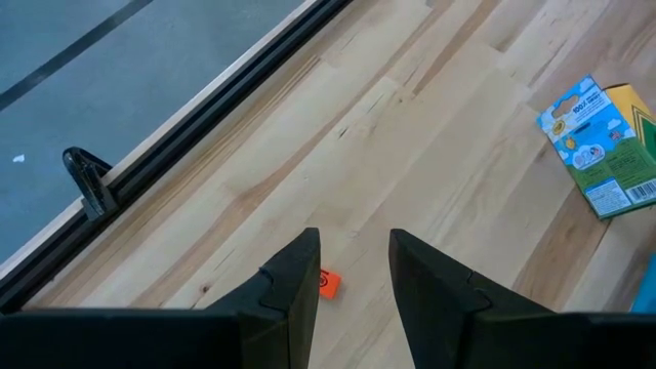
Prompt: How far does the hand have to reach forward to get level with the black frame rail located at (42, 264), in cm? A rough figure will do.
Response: 16

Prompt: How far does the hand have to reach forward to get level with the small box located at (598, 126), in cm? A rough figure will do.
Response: 20

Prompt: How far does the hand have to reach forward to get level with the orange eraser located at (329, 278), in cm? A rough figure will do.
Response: 15

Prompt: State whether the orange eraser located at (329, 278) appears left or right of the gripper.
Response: left

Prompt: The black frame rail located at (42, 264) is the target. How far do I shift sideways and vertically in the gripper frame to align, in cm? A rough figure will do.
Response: left: 27, then down: 11

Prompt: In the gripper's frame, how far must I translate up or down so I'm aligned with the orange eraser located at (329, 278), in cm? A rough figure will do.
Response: down: 12

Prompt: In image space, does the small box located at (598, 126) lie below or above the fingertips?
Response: above

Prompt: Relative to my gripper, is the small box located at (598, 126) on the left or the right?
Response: right

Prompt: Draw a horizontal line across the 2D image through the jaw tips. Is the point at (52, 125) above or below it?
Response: above

